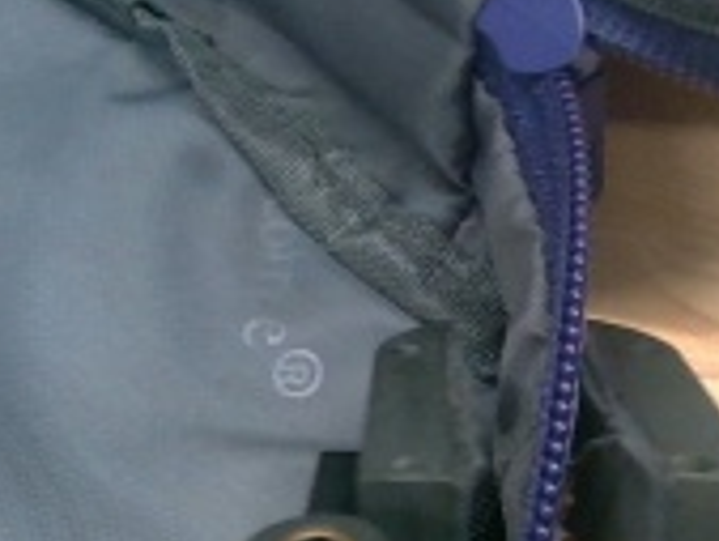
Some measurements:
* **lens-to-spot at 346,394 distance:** 3.8 inches.
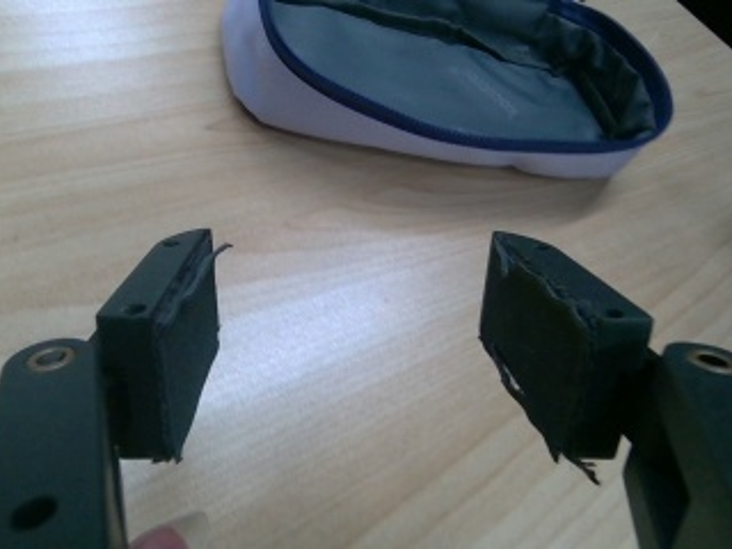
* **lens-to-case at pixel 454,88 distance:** 10.6 inches.
